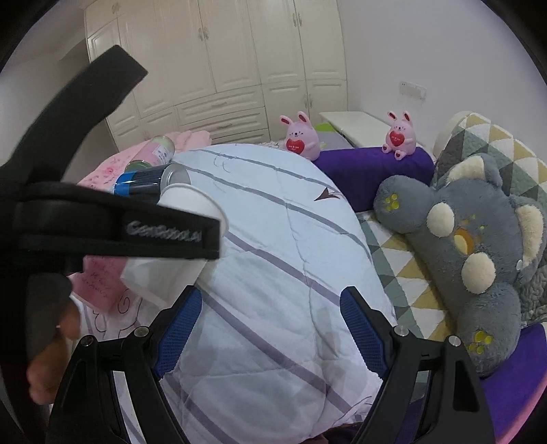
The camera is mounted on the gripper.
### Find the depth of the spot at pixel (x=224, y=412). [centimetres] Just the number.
9.4

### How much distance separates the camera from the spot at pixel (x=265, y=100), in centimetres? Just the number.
160.2

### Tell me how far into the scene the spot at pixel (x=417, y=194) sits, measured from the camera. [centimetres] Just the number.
48.4

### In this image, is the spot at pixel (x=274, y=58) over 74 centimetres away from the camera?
Yes.

